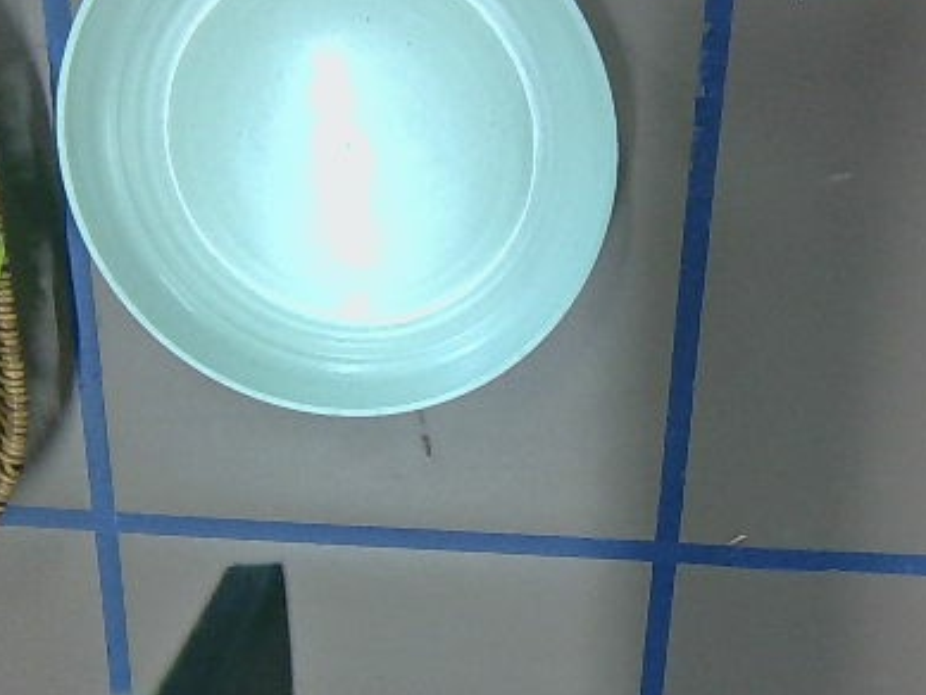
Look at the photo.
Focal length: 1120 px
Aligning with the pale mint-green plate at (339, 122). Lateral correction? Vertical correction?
Correction is 9.0cm left and 5.5cm up.
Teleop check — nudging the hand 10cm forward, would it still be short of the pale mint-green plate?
yes
